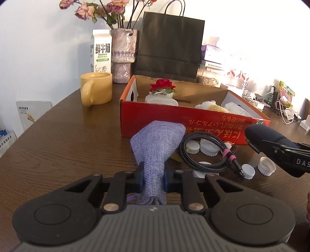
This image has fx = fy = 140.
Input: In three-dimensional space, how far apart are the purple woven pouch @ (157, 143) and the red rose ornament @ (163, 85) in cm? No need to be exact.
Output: ~22 centimeters.
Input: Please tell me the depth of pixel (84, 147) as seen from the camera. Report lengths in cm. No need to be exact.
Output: ~23 centimeters.
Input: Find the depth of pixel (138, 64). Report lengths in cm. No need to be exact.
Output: ~56 centimeters.
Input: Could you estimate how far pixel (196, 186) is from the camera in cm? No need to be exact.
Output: ~8 centimeters.
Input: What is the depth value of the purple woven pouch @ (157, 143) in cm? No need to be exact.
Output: ~15 centimeters.
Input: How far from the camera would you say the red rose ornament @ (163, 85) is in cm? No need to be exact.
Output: ~33 centimeters.
